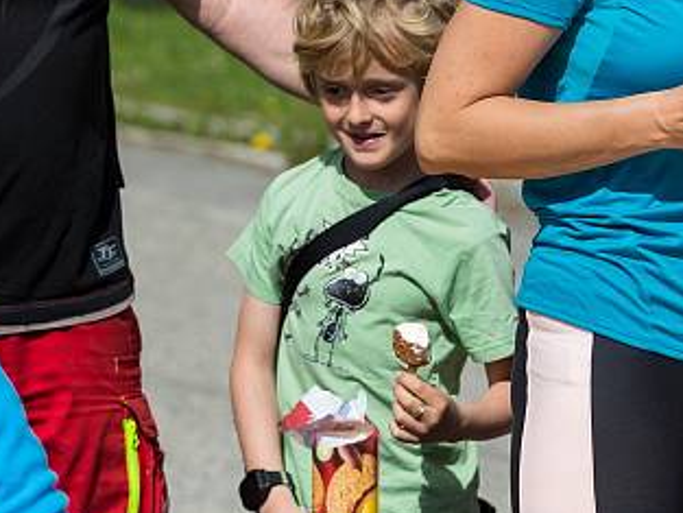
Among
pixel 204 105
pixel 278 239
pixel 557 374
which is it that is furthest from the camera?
pixel 204 105

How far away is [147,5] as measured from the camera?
16.8 m

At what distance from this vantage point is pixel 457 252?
4273 mm

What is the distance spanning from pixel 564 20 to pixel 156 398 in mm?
4841

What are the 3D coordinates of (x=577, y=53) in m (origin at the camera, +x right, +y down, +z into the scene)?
(0.32, -0.28, 3.60)

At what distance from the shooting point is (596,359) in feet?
12.0

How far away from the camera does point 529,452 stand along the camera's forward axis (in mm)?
3746

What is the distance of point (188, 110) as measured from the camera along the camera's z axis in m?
13.3

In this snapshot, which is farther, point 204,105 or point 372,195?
point 204,105

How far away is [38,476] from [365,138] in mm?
1211

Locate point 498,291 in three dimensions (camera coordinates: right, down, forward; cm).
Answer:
(25, 6, 427)

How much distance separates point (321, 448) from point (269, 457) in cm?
83

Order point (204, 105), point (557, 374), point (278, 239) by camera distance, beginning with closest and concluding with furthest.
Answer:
point (557, 374) < point (278, 239) < point (204, 105)

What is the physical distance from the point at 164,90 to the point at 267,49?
9372 millimetres

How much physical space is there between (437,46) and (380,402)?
69cm

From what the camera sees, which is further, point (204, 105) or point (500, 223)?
point (204, 105)

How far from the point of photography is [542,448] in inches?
146

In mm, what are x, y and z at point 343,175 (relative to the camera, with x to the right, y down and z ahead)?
(4, -135, 4411)

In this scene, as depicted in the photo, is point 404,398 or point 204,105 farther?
point 204,105

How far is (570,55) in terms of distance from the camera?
361cm

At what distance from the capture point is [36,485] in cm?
326

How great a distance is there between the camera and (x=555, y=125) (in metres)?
3.47

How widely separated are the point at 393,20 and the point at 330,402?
882mm
